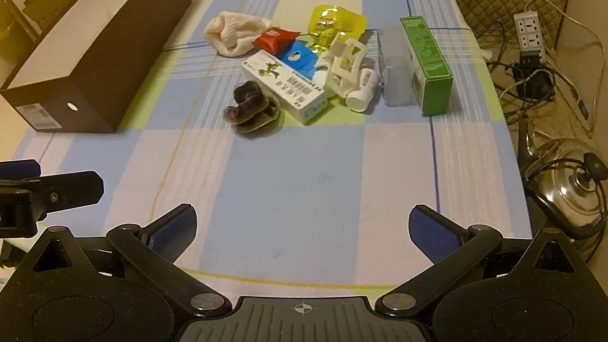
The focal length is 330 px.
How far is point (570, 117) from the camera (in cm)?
64.1
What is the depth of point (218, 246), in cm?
29.4
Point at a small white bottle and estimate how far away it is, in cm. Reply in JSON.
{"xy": [363, 91], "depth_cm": 35.1}
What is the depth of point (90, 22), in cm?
57.8
